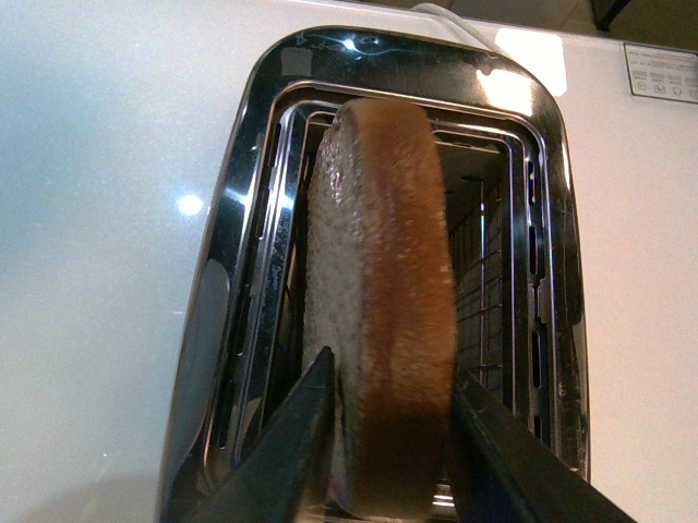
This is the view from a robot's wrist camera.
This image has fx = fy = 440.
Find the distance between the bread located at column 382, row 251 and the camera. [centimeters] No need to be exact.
The depth is 8 centimeters.
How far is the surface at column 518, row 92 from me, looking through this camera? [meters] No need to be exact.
Depth: 0.20 meters.
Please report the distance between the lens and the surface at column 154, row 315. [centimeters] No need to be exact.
34 centimeters.
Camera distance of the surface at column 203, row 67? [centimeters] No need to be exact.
Somewhere near 41 centimeters.
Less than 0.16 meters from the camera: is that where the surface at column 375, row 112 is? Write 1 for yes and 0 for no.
1
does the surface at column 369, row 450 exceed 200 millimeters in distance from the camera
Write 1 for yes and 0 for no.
0
